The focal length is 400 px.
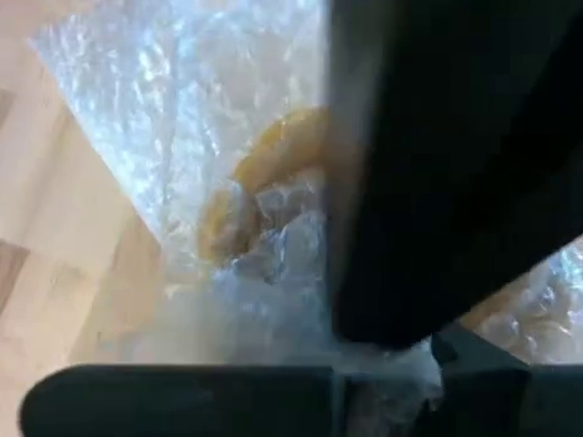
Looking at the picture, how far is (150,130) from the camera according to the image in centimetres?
17.1

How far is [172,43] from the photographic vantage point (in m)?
0.17

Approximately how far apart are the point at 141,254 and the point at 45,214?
37 mm

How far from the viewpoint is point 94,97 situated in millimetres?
170

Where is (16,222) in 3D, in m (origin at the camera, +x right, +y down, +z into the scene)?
(-0.102, 0.001, 0.160)

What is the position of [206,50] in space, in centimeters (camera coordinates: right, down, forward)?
(-3.5, -7.0, 17.2)

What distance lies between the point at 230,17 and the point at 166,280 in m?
0.11

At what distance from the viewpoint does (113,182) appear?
16.8cm

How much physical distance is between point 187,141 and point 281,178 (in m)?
0.04

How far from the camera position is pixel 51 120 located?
16.2 centimetres

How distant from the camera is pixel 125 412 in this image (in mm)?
37

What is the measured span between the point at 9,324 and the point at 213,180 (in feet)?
0.30

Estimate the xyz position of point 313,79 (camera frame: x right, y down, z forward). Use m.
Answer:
(0.010, -0.059, 0.170)

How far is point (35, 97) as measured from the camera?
0.528 ft

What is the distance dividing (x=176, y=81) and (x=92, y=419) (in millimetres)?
156

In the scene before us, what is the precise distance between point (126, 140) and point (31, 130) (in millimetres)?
32

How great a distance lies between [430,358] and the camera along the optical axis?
0.193ft

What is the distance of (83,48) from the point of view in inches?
6.64
